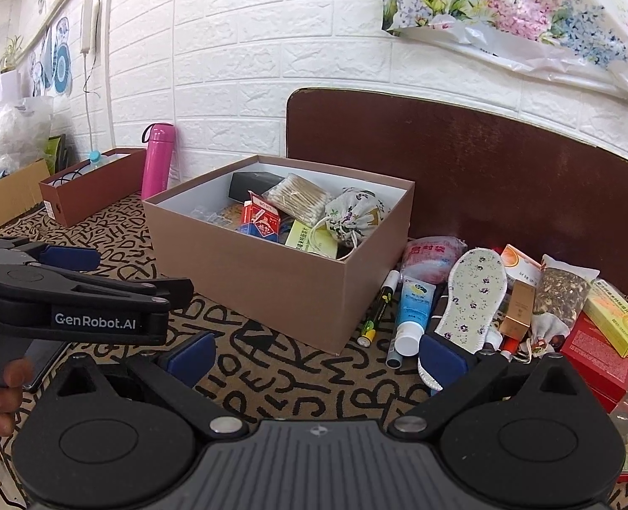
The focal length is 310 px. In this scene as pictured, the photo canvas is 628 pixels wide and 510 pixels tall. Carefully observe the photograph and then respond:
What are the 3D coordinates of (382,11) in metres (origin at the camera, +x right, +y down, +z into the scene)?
(0.101, -0.368, 0.359)

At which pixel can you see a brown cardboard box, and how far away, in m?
[252, 276], 0.316 m

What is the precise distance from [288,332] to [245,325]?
5.5 centimetres

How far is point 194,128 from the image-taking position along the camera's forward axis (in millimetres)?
623

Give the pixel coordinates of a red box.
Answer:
[596,363]

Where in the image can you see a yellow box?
(615, 322)

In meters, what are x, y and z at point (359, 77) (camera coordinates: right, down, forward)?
(0.071, -0.278, 0.433)

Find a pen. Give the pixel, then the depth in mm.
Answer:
(378, 309), 357 mm

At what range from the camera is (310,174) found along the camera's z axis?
20.59 inches

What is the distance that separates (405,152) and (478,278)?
0.215 metres

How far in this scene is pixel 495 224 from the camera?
42.0cm

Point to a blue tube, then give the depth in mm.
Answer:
(411, 311), 320 mm

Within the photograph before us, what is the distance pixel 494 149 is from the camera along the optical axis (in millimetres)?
371

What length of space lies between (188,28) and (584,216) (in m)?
0.822

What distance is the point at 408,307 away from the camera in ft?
1.079

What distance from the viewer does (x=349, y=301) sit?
28.7 cm

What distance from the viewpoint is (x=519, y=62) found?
0.963 feet

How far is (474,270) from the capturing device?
35.3 cm

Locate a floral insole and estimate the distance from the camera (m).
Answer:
(472, 296), 0.323 m

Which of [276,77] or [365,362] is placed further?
[276,77]

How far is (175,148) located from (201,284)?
0.463 metres

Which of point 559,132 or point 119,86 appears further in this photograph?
point 119,86

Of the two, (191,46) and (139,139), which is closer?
(191,46)
